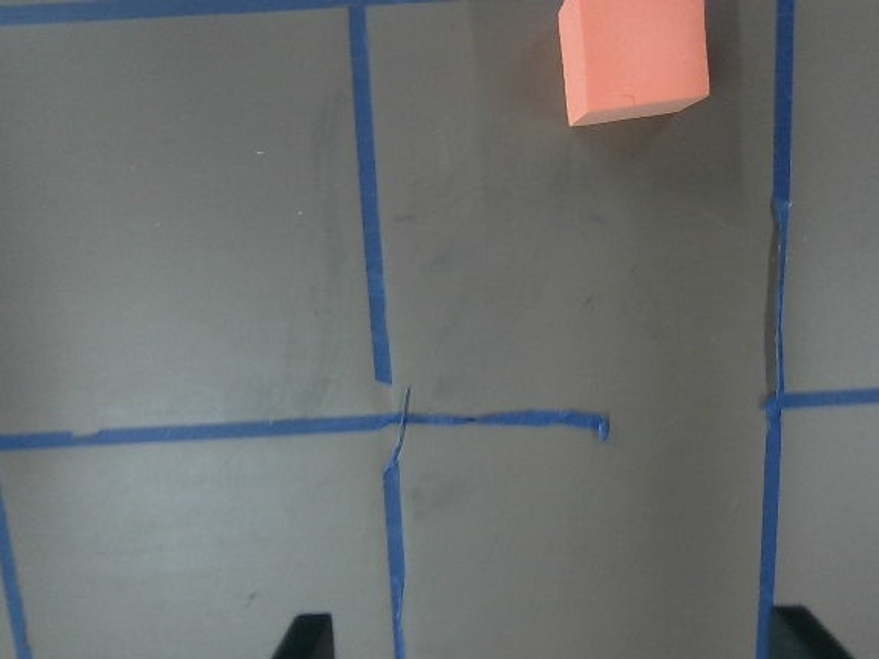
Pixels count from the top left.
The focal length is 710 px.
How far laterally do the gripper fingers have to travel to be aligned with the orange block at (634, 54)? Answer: right 5.4 cm
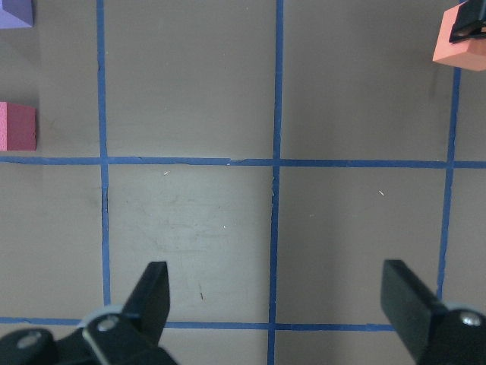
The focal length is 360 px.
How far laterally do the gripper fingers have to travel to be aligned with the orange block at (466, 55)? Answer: right 21.6 cm
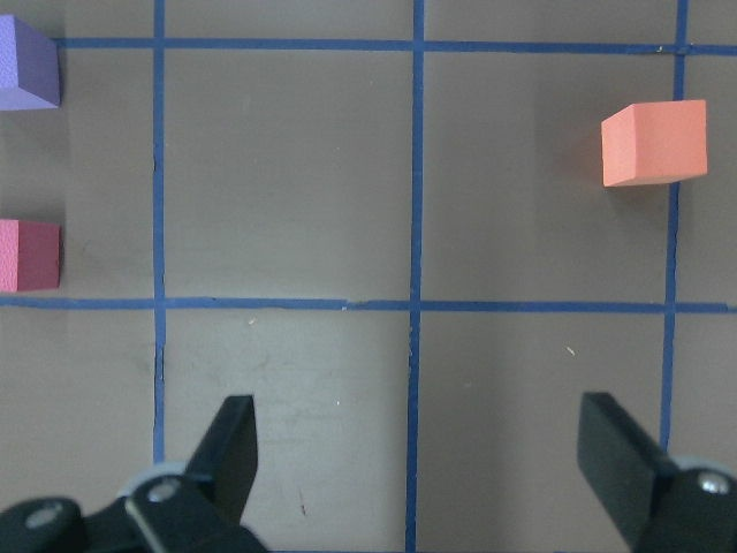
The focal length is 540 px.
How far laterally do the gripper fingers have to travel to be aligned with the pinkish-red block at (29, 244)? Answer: left 31.9 cm
